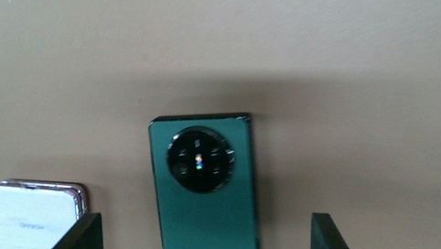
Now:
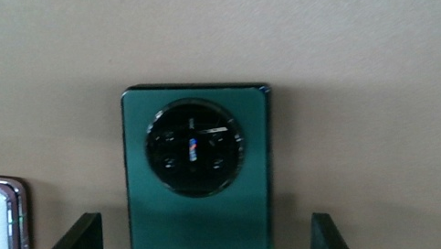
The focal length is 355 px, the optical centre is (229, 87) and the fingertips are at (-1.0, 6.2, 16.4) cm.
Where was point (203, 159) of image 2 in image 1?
[206, 167]
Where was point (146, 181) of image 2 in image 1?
[168, 183]
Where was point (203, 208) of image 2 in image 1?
[207, 200]
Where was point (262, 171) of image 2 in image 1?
[247, 175]
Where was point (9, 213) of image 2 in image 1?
[76, 207]
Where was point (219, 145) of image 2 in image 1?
[217, 157]
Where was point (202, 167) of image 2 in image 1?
[206, 173]
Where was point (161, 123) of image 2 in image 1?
[176, 143]
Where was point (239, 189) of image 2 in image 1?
[232, 189]
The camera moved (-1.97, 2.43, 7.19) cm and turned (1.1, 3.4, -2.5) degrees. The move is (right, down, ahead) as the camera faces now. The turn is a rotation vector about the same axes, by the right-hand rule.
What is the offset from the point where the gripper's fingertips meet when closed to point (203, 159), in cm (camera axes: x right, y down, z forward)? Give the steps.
In image 1: (206, 167)
Lens distortion: small
With the camera's turn undone = (206, 167) rotated by (-1.1, -3.4, 2.5) degrees = (181, 173)
Disparity in x = 181 - 203 = -22 px
Pixels from centre = 181 - 229 = -48 px
Depth = (focal length × move right - pixels from centre × move ahead) / disparity = (355 × (-1.97) - (-48) × 7.19) / (-22) = (-699.35 - (-345.12)) / (-22) = -354.23 / (-22) = 16.1 cm
Right of the camera = (x - centre x) × depth / focal length = (203 - 229) × 16.1 / 355 = -1.2 cm
Down from the camera = (y - centre y) × depth / focal length = (159 - 87) × 16.1 / 355 = 3.3 cm
From the fingertips = (right, down, depth) - fingertips = (-1.2, 3.3, 16.1) - (-1.0, 6.2, 16.4) = (-0.2, -2.9, -0.3) cm
Between the fingers? no
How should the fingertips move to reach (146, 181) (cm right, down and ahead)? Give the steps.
In image 1: (168, 183)
Lens distortion: small
With the camera's turn undone = (168, 183) rotated by (-1.1, -3.4, 2.5) degrees = (141, 188)
Disparity in y = 188 - 181 = 7 px, too small to triangulate
Depth ≈ 17.0 cm
Right of the camera = (x - centre x) × depth / focal length = (146 - 229) × 17.0 / 355 = -4.0 cm
Down from the camera = (y - centre y) × depth / focal length = (181 - 87) × 17.0 / 355 = 4.5 cm
From the fingertips = (right, down, depth) - fingertips = (-4.0, 4.5, 17.0) - (-1.0, 6.2, 16.4) = (-3.0, -1.7, 0.6) cm
Between the fingers? maybe
